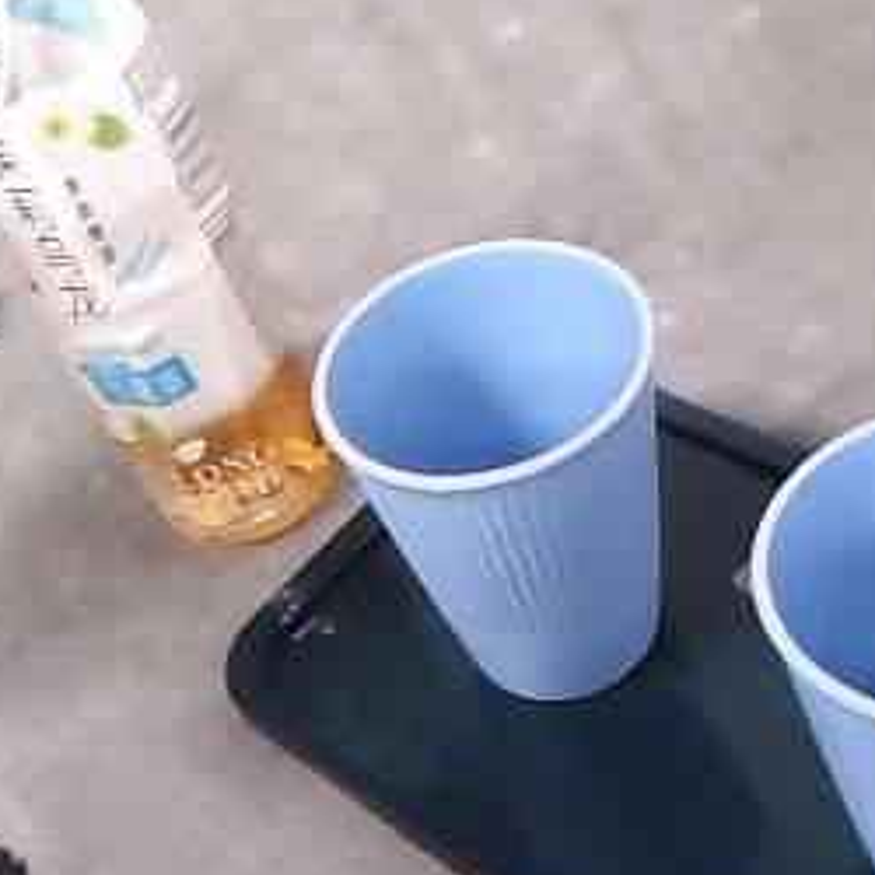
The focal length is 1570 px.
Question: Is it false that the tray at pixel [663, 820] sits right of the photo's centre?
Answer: No

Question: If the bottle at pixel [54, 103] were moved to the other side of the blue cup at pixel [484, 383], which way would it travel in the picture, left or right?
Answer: Right

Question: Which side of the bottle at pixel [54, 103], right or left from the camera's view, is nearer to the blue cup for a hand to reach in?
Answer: Right

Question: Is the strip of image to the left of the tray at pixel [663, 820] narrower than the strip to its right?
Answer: No

